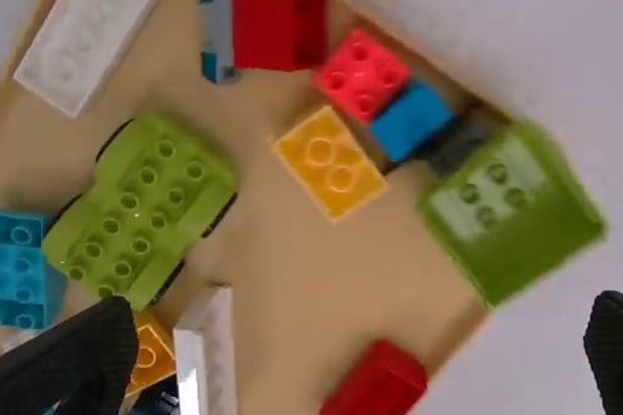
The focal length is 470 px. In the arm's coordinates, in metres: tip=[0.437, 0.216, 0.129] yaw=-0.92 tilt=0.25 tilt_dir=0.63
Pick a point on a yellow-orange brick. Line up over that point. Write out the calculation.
Yellow-orange brick: at (328, 165)
Going straight down, the gripper lands at: (360, 162)
Gap right in the picture ~ -0.016 m
Gap up in the picture ~ -0.001 m
Picture right, in the arm's axes = (cos(yaw), sin(yaw)) = (cos(-0.92), sin(-0.92)) = (0.606, -0.796)
Picture up, in the arm's axes = (-sin(yaw), cos(yaw)) = (0.796, 0.606)
Move = gap right * picture right + gap up * picture up = -0.016 * (0.606, -0.796) + (-0.001) * (0.796, 0.606) = (-0.010, 0.012) m
New position = tip + move = (0.437, 0.216) + (-0.010, 0.012) = (0.427, 0.228) m
Length of the move = sqrt((-0.010)**2 + 0.012**2) = 0.016 m
Lined up to begin with (within 0.02 m)? 0.016 < 0.02, so yes
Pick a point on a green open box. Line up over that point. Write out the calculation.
Green open box: at (515, 213)
Going straight down, the gripper lands at: (360, 162)
Gap right in the picture ~ 0.071 m
Gap up in the picture ~ -0.020 m
Picture right, in the arm's axes = (cos(yaw), sin(yaw)) = (cos(-0.92), sin(-0.92)) = (0.606, -0.796)
Picture up, in the arm's axes = (-sin(yaw), cos(yaw)) = (0.796, 0.606)
Move = gap right * picture right + gap up * picture up = 0.071 * (0.606, -0.796) + (-0.020) * (0.796, 0.606) = (0.027, -0.069) m
New position = tip + move = (0.437, 0.216) + (0.027, -0.069) = (0.464, 0.147) m
Length of the move = sqrt(0.027**2 + (-0.069)**2) = 0.074 m
Lined up to begin with (within 0.02 m)? 0.074 >= 0.02, so no
